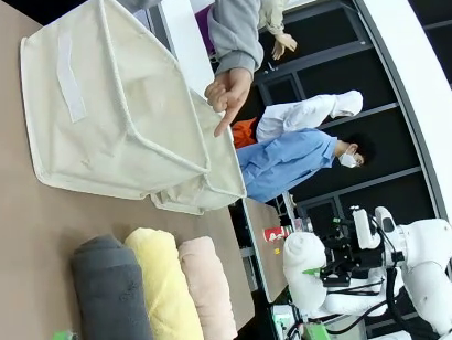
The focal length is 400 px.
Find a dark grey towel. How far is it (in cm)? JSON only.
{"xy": [117, 337], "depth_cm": 42.4}
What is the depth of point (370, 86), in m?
3.797
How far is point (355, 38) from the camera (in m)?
3.789
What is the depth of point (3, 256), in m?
0.369
